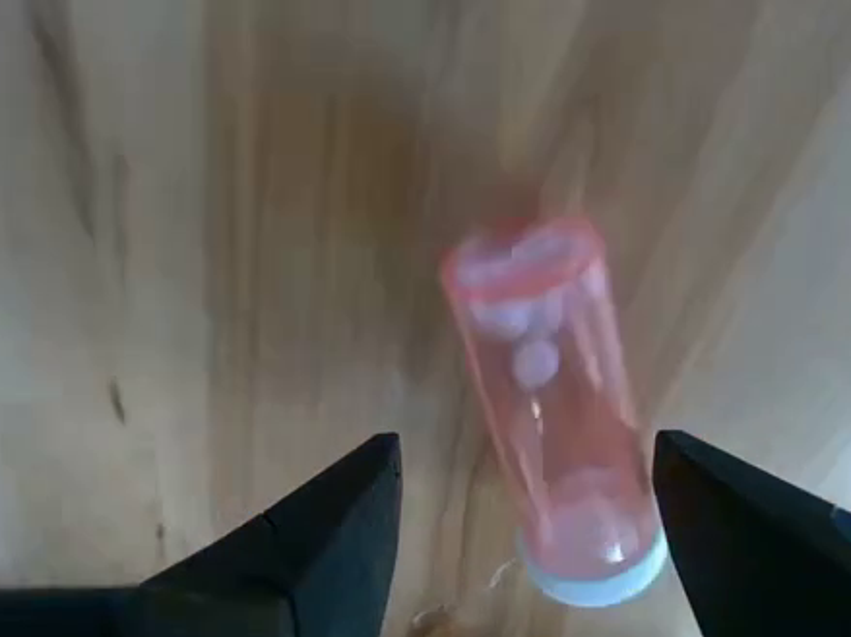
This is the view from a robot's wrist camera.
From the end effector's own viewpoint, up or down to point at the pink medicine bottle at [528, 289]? up
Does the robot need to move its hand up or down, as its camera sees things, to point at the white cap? down
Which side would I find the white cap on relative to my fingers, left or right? right
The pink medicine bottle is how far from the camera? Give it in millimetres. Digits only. 97
